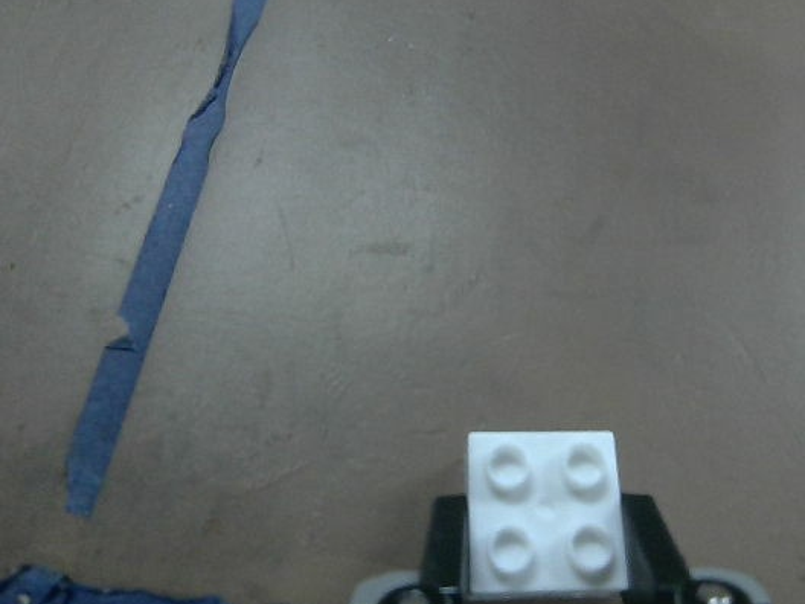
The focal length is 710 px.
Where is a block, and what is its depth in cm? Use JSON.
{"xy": [543, 490], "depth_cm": 14.6}
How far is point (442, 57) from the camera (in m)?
0.225
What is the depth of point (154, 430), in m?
0.167
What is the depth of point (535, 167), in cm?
21.0
